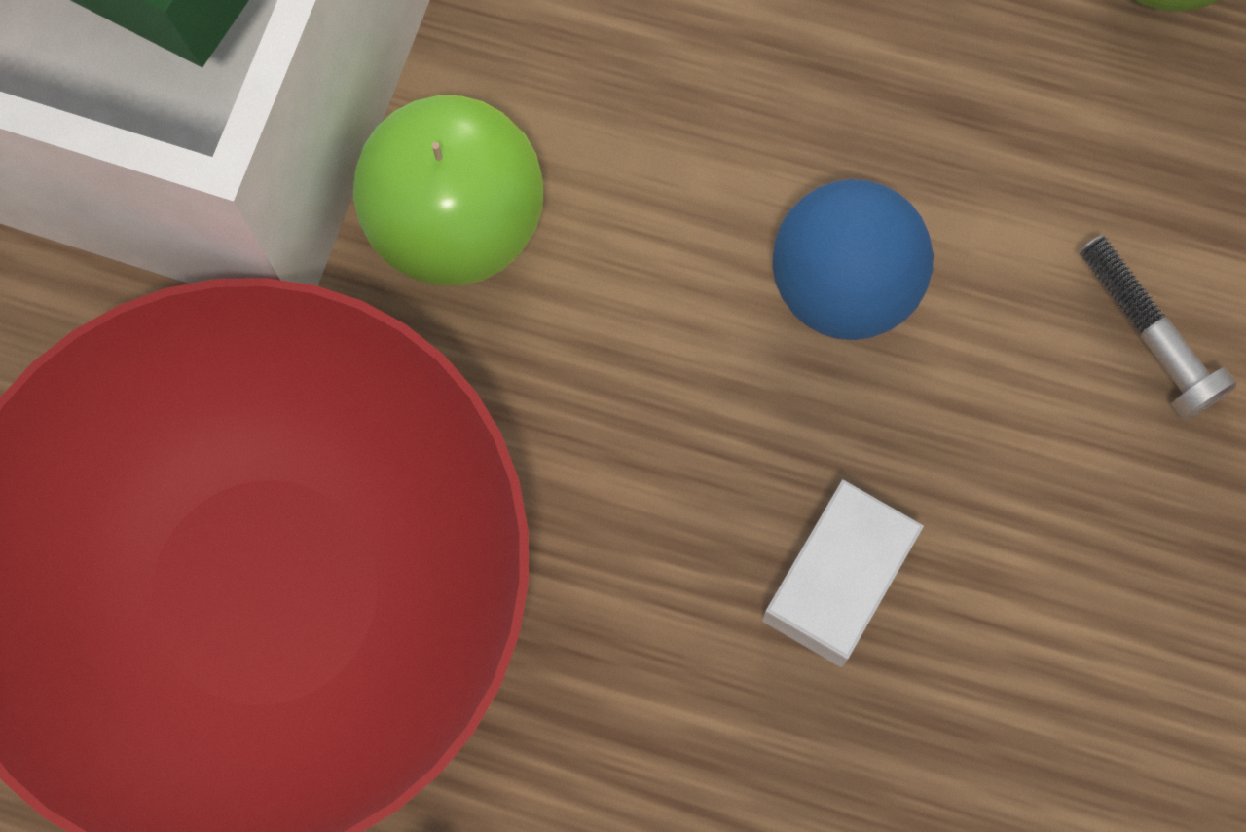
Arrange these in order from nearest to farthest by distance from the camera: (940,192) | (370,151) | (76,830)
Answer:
(76,830) < (370,151) < (940,192)

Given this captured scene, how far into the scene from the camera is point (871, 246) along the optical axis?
64.2 centimetres

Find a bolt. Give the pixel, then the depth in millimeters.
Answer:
(1157, 332), 673 millimeters

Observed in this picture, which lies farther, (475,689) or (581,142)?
(581,142)

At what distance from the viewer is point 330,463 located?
2.224ft

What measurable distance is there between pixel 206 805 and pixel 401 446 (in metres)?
0.139

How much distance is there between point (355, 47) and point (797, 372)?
19.6 centimetres

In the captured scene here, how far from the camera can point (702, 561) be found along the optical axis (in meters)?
0.672

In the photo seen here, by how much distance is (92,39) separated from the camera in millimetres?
726

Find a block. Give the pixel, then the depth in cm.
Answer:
(842, 573), 64.4 cm

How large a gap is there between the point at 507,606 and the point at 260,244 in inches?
5.68

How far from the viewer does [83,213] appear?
657 millimetres

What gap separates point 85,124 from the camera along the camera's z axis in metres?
0.590

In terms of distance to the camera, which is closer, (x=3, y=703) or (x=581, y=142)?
(x=3, y=703)

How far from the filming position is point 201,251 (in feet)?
2.144

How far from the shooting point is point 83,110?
2.357 feet

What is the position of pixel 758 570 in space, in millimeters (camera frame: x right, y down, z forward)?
(48, 55, 671)

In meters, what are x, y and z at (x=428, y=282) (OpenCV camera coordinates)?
(-0.069, -0.048, 0.672)

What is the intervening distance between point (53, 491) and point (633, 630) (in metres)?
0.208
